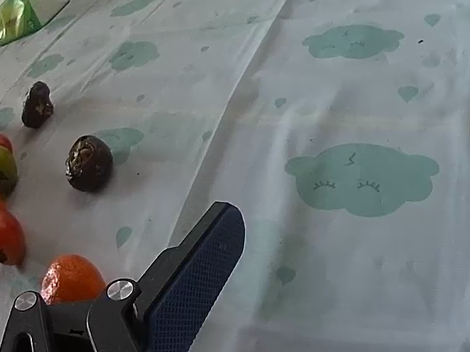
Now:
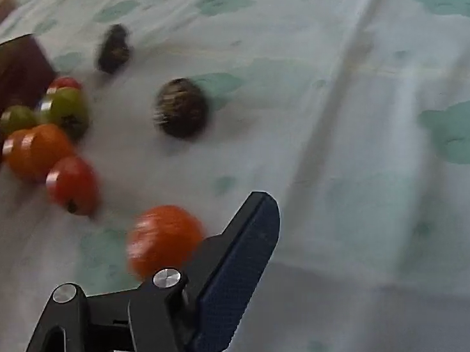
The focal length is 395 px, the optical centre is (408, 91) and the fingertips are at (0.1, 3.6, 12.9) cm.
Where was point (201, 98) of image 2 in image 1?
[104, 154]
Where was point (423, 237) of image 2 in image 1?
[285, 283]
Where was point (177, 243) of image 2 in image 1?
[77, 288]
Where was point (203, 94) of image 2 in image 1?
[107, 150]
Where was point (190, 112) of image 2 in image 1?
[94, 168]
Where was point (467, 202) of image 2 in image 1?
[329, 248]
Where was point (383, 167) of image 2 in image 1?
[255, 215]
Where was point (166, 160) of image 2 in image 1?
[78, 213]
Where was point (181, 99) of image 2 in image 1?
[85, 156]
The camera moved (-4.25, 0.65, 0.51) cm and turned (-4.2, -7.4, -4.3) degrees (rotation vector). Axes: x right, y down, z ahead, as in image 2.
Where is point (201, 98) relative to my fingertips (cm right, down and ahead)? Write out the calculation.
Same point in image 1: (104, 154)
Lens distortion: too large to triangulate
Depth: about 20.4 cm
Right of the camera: about -11.9 cm
Down from the camera: about 0.4 cm
Offset = (right, down, depth) - fingertips = (-11.9, 0.4, 20.4) - (0.1, 3.6, 12.9) = (-12.0, -3.2, 7.5) cm
Would the fingertips close on that exact spot? no
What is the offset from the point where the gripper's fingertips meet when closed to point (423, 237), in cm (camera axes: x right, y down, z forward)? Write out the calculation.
Same point in image 1: (285, 283)
Lens distortion: too large to triangulate
Depth: about 15.1 cm
Right of the camera: about 0.6 cm
Down from the camera: about 5.9 cm
Offset = (right, down, depth) - fingertips = (0.6, 5.9, 15.1) - (0.1, 3.6, 12.9) = (0.5, 2.3, 2.2) cm
Would the fingertips close on that exact spot? no
